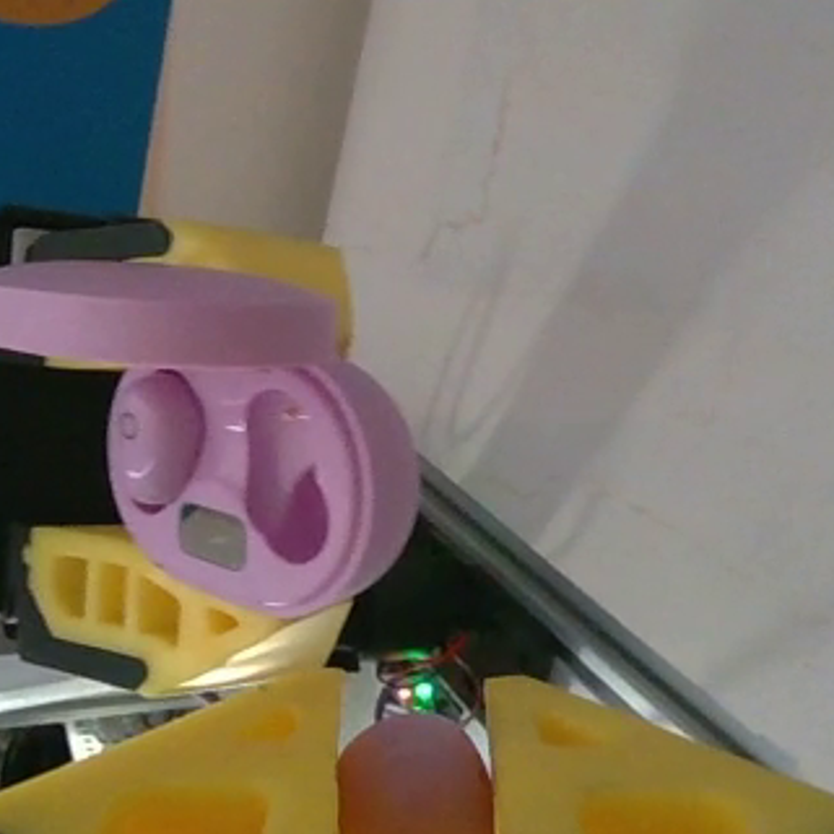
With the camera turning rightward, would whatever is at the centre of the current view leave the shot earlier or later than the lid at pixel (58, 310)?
later
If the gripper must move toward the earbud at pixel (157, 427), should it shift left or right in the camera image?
left
